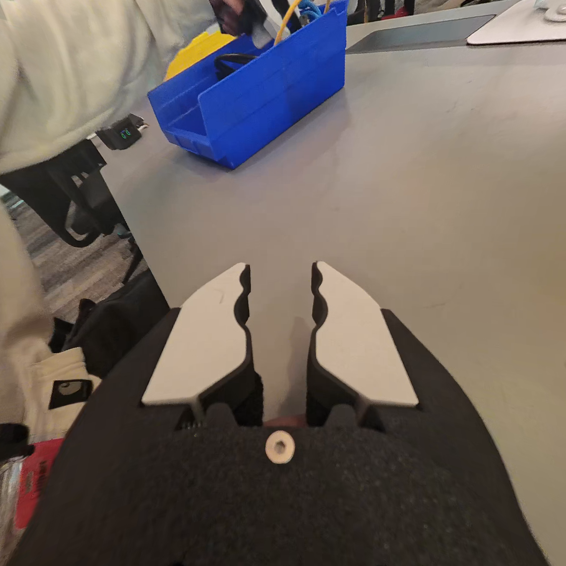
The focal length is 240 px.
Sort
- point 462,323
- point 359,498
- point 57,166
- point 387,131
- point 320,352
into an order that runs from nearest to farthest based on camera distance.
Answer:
point 359,498, point 320,352, point 462,323, point 387,131, point 57,166

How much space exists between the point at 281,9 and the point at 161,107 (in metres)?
0.255

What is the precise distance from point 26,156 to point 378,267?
475 mm

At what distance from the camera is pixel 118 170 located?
54.9cm

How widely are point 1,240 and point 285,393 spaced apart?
1.056ft

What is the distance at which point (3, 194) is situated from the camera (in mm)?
3053

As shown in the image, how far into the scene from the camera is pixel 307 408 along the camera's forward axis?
0.153 m

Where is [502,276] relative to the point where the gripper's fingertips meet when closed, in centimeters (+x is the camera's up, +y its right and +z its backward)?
(-0.5, 15.0, -1.8)

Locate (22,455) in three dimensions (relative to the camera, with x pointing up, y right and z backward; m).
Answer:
(-0.134, -0.202, -0.184)

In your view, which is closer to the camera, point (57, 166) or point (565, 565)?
point (565, 565)

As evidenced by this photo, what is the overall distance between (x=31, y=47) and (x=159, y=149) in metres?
0.281

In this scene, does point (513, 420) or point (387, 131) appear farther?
point (387, 131)

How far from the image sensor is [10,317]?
0.730ft

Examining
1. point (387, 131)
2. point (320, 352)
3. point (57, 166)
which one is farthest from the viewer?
point (57, 166)

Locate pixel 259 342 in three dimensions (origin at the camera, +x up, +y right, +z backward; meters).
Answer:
(-0.048, -0.019, -0.190)

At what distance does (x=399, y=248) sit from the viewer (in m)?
0.199

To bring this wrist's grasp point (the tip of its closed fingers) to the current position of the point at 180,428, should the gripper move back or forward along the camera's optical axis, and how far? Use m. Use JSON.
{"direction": "back", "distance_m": 0.086}

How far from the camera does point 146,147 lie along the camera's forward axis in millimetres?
603

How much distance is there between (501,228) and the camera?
182 mm

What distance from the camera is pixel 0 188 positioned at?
3.028m

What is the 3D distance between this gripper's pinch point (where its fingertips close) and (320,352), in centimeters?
7.6

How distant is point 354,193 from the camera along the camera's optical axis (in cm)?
25.7

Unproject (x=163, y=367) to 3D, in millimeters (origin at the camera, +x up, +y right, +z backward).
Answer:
(-25, -35, -70)

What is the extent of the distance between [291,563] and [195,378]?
0.142 feet

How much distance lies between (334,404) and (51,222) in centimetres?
132.8

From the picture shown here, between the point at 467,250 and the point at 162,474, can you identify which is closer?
the point at 162,474

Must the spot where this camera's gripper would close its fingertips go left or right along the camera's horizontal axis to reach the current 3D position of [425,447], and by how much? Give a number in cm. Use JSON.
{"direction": "right", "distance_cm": 3.2}
